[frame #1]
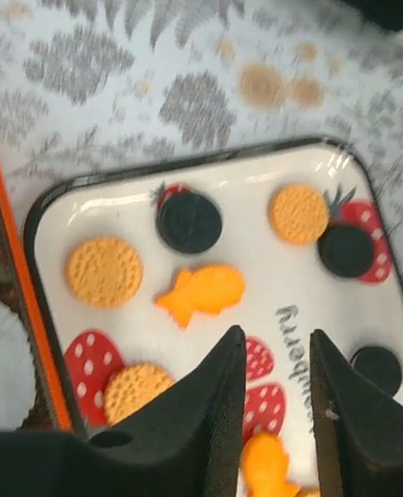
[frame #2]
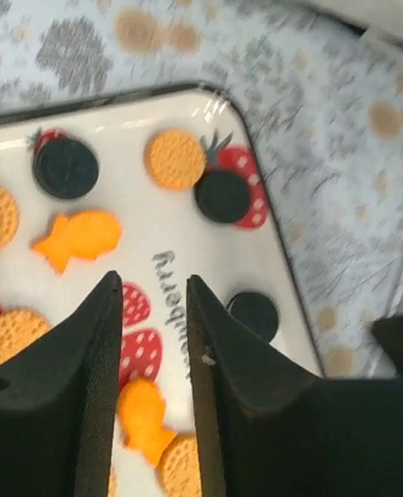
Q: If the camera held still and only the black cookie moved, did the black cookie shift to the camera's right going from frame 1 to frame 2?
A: No
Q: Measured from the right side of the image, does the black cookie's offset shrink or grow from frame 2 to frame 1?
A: Shrink
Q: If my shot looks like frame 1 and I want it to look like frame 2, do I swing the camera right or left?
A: Right
